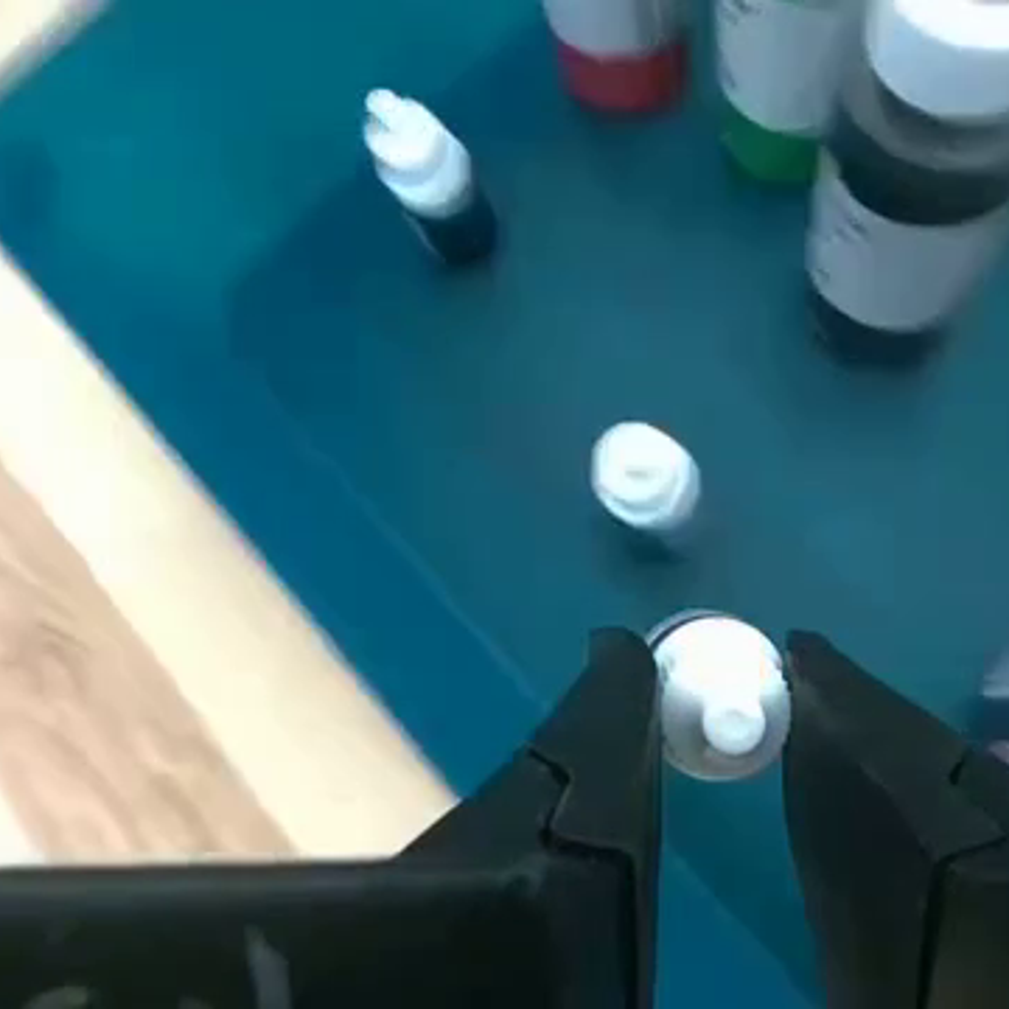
What does the small white-capped bottle @ (421,155) measure lengthwise?
1) 0.03 metres 2) 0.05 metres
Answer:
2
What would you say the width of the small white-capped bottle @ (421,155) is?
1) 0.03 metres 2) 0.02 metres
Answer:
2
What's the z-distance of the teal tray from the camera?
1) 0.12 metres 2) 0.07 metres 3) 0.22 metres 4) 0.40 metres
Answer:
3
At what distance from the camera does the small white-capped bottle @ (421,155) appear?
1) 0.12 metres 2) 0.28 metres 3) 0.08 metres 4) 0.19 metres
Answer:
4
